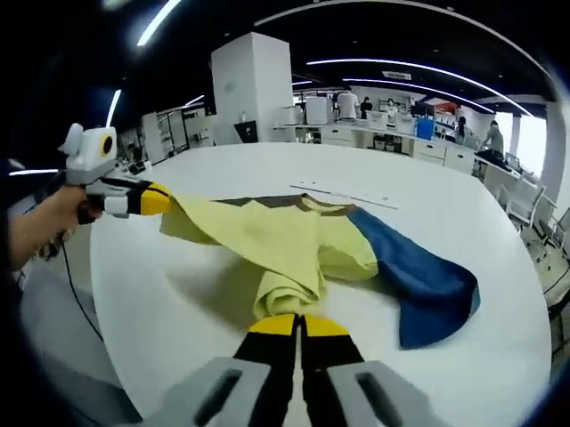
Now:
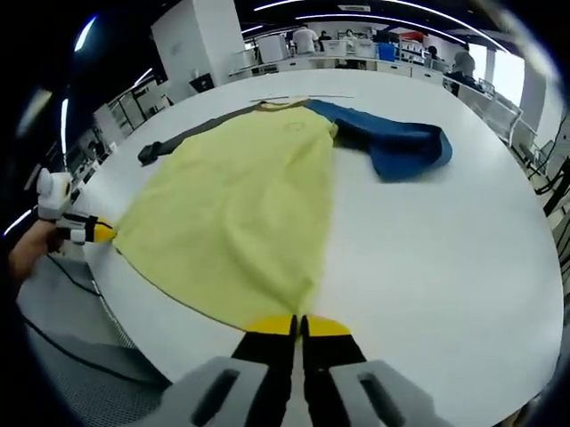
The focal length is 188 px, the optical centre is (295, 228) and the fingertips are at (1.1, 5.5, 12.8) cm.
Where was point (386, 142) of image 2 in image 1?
[421, 300]
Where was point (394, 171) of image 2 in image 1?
[419, 334]
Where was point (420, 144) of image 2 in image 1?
[452, 301]
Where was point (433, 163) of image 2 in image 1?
[457, 326]
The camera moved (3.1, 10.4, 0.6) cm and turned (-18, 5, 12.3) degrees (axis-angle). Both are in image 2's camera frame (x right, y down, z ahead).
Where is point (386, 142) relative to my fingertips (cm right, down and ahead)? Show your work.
In image 1: (421, 300)
Lens distortion: too large to triangulate
Depth by eye ≈ 20.7 cm
Right of the camera ≈ 12.0 cm
Down from the camera ≈ -11.2 cm
From the fingertips = (right, down, depth) - fingertips = (12.0, -11.2, 20.7) - (1.1, 5.5, 12.8) = (10.9, -16.7, 7.9) cm
Between the fingers? no
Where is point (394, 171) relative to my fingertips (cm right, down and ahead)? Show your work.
In image 1: (419, 334)
Lens distortion: too large to triangulate
Depth by eye ≈ 18.3 cm
Right of the camera ≈ 11.2 cm
Down from the camera ≈ -6.4 cm
From the fingertips = (right, down, depth) - fingertips = (11.2, -6.4, 18.3) - (1.1, 5.5, 12.8) = (10.1, -11.9, 5.5) cm
Between the fingers? no
